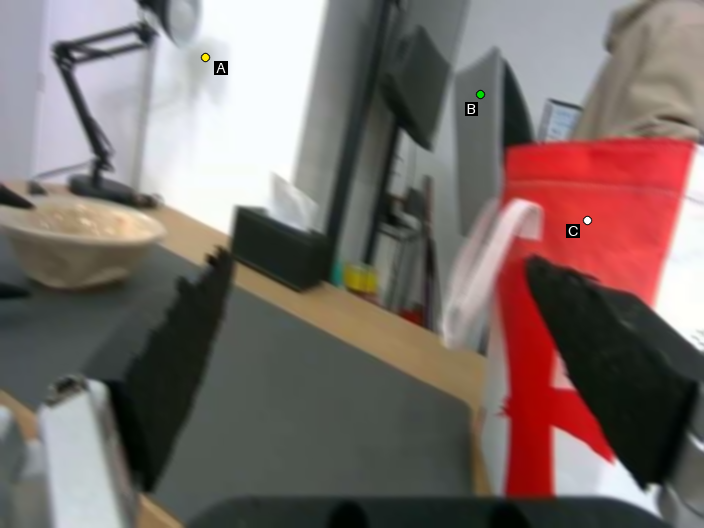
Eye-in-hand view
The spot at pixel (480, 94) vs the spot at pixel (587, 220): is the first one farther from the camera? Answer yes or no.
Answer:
yes
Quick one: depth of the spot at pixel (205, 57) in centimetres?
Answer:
101.3
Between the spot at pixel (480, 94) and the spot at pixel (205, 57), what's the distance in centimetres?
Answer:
123.9
